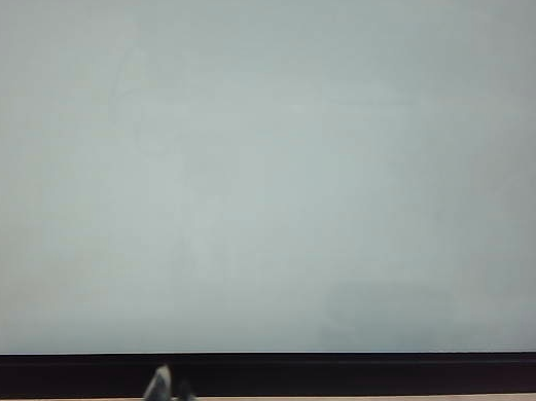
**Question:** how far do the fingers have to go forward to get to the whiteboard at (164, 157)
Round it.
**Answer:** 39 cm

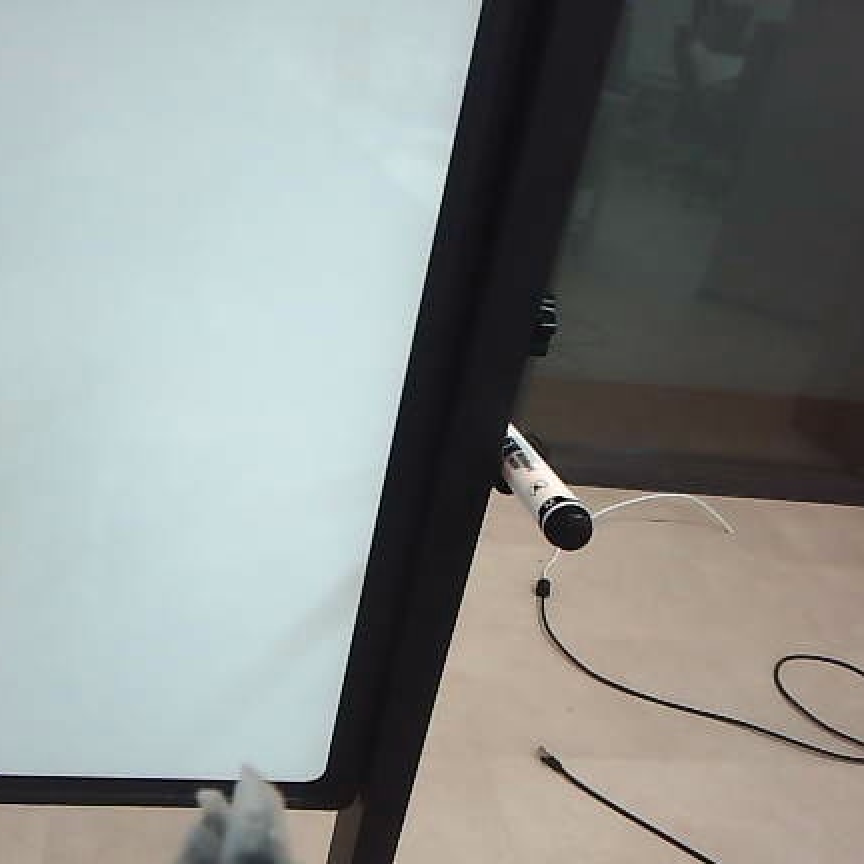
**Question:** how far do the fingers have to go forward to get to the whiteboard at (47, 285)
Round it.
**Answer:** 21 cm

